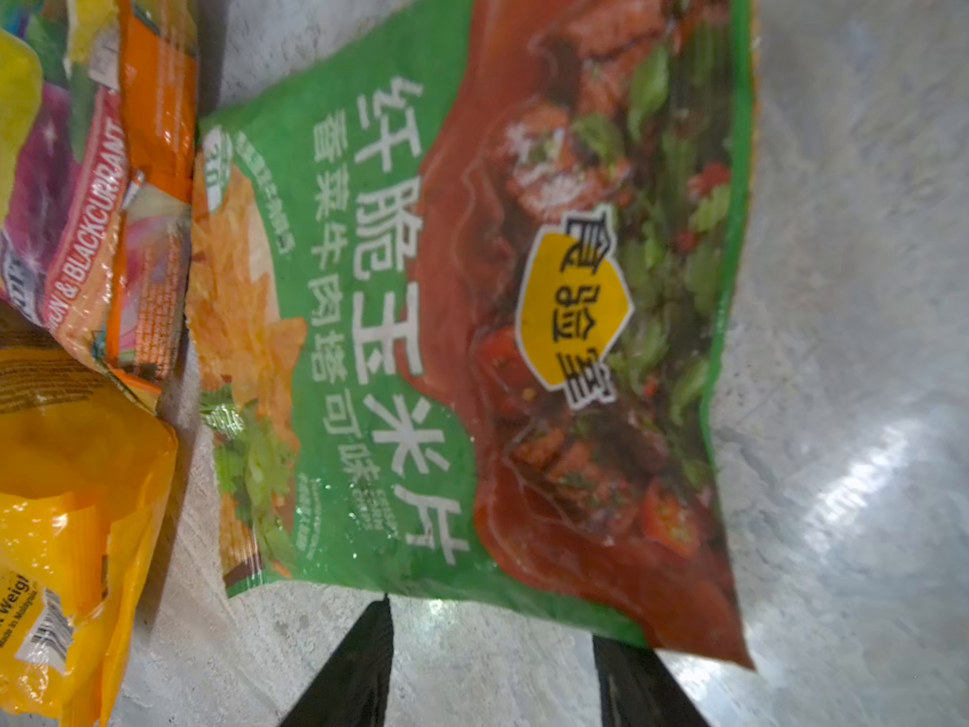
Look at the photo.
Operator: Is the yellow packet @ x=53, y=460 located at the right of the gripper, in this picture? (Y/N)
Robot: N
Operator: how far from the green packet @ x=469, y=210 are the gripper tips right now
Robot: 8.5 cm
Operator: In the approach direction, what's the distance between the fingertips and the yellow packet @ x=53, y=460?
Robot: 4.1 cm
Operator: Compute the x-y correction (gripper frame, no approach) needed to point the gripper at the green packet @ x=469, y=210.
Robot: left 0.3 cm, up 8.1 cm
